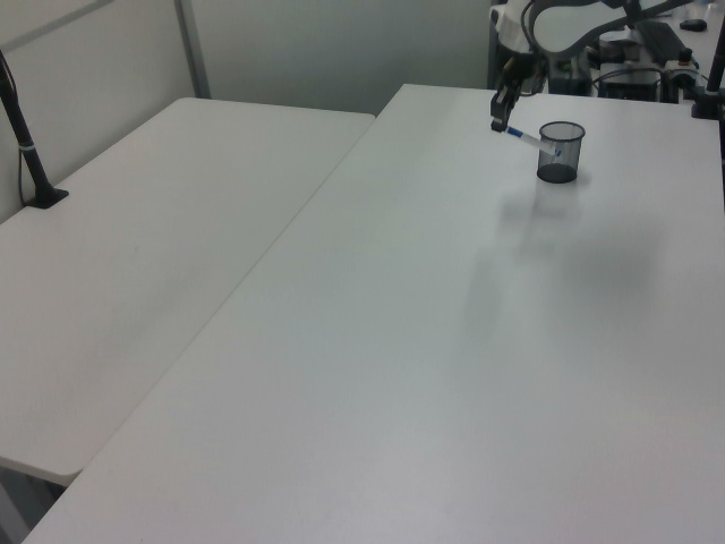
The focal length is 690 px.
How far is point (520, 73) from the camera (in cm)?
120.3
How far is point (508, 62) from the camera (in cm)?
119.8
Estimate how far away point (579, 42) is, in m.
1.013
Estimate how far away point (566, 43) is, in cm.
101.7
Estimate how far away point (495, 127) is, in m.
1.314
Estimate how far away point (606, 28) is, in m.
0.984
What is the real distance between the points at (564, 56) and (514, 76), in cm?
17.3
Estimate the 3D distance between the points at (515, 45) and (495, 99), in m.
0.101
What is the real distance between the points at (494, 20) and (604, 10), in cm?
27.8
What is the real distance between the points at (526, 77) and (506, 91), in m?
0.040
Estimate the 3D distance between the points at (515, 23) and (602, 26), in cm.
19.0
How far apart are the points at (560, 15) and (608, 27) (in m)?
0.071
